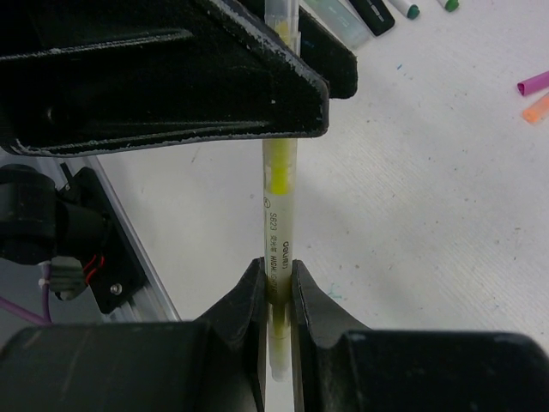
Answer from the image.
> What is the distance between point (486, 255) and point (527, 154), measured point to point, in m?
0.09 m
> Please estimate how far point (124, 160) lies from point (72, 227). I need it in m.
0.12 m
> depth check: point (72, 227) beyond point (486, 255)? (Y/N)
Y
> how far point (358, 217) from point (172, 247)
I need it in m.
0.22 m
